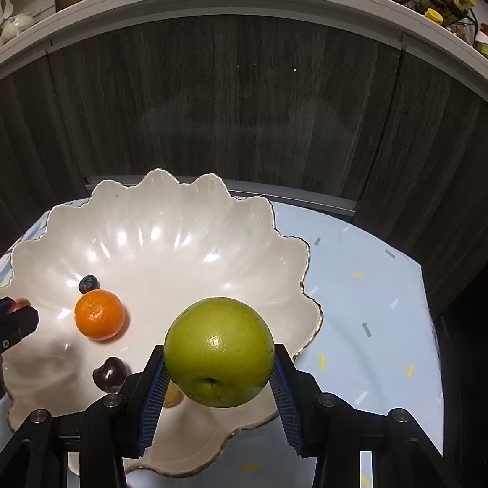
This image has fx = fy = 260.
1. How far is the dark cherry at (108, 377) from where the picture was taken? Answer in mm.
The camera is 178 mm from the dark cherry at (108, 377).
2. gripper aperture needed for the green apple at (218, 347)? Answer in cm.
Looks like 4.4 cm.
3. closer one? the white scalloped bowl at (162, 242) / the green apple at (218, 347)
Going with the green apple.
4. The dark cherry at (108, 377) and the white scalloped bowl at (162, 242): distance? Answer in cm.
Roughly 15.3 cm.
